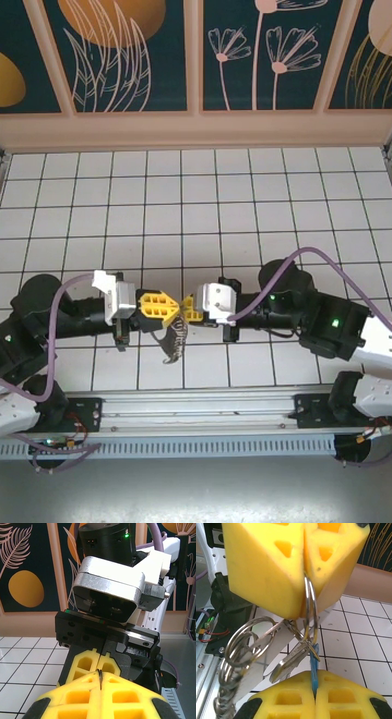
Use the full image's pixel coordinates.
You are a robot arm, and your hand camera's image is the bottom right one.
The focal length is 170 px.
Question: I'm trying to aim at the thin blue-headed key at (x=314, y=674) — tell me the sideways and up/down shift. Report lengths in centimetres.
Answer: 0.1 centimetres left and 1.3 centimetres up, roughly.

